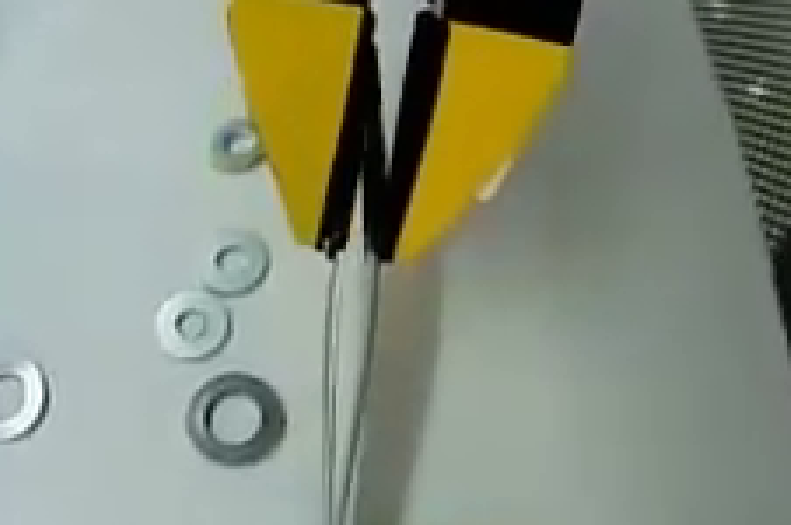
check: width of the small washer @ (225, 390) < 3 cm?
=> yes
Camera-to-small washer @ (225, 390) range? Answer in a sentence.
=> The camera sees the small washer @ (225, 390) at a depth of 14.5 cm.
